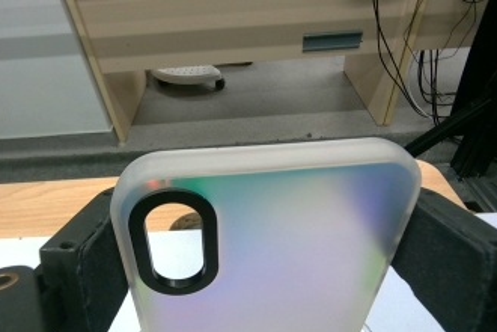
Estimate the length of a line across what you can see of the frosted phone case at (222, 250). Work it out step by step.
Actual span ≈ 6.8 cm
Edge pixels: (121, 250), (393, 250)
Span in pixels = 393 − 121 = 272 px
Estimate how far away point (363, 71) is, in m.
1.58
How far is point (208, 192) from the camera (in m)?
0.07
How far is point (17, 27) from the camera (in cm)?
113.1
